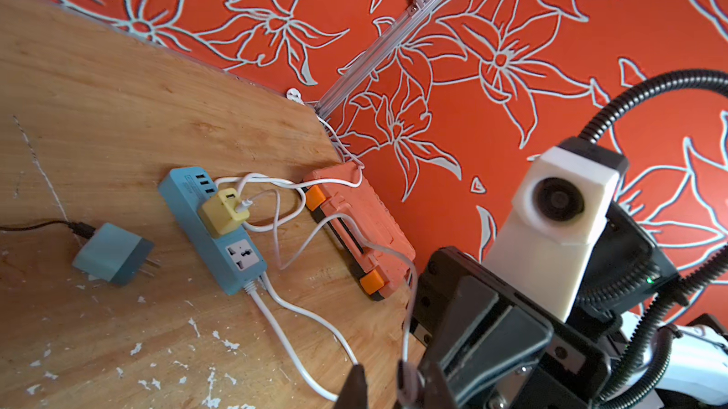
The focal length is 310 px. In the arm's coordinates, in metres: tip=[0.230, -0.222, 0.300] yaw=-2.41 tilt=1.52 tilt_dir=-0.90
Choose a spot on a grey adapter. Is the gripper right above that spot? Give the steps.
Grey adapter: at (112, 254)
Going straight down, the gripper lands: below the image
Gap right in the image ≈ -0.104 m
Gap up in the image ≈ 0.164 m
Image right, in the arm's axes = (cos(yaw), sin(yaw)) = (cos(-2.41), sin(-2.41)) = (-0.744, -0.668)
Image up, in the arm's axes = (-sin(yaw), cos(yaw)) = (0.668, -0.744)
Move = gap right × image right + gap up × image up = -0.104 × (-0.744, -0.668) + 0.164 × (0.668, -0.744) = (0.187, -0.053) m
New position = tip + move = (0.230, -0.222) + (0.187, -0.053) = (0.417, -0.275) m
Distance to move = √(0.187² + (-0.053)²) = 0.194 m
Lined up (within 0.02 m)? 0.194 ≥ 0.02, so no
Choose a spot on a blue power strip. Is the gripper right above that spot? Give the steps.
Blue power strip: at (215, 241)
Going straight down, the gripper lands: below the image
Gap right in the image ≈ -0.041 m
Gap up in the image ≈ 0.239 m
Image right, in the arm's axes = (cos(yaw), sin(yaw)) = (cos(-2.41), sin(-2.41)) = (-0.744, -0.668)
Image up, in the arm's axes = (-sin(yaw), cos(yaw)) = (0.668, -0.744)
Move = gap right × image right + gap up × image up = -0.041 × (-0.744, -0.668) + 0.239 × (0.668, -0.744) = (0.190, -0.150) m
New position = tip + move = (0.230, -0.222) + (0.190, -0.150) = (0.420, -0.372) m
Distance to move = √(0.190² + (-0.150)²) = 0.242 m
Lined up (within 0.02 m)? 0.242 ≥ 0.02, so no
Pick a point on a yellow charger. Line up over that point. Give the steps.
Yellow charger: at (222, 213)
Going straight down, the gripper lands: below the image
Gap right in the image ≈ -0.057 m
Gap up in the image ≈ 0.243 m
Image right, in the arm's axes = (cos(yaw), sin(yaw)) = (cos(-2.41), sin(-2.41)) = (-0.744, -0.668)
Image up, in the arm's axes = (-sin(yaw), cos(yaw)) = (0.668, -0.744)
Move = gap right × image right + gap up × image up = -0.057 × (-0.744, -0.668) + 0.243 × (0.668, -0.744) = (0.205, -0.143) m
New position = tip + move = (0.230, -0.222) + (0.205, -0.143) = (0.435, -0.365) m
Distance to move = √(0.205² + (-0.143)²) = 0.250 m
Already lined up (within 0.02 m)? 0.250 ≥ 0.02, so no
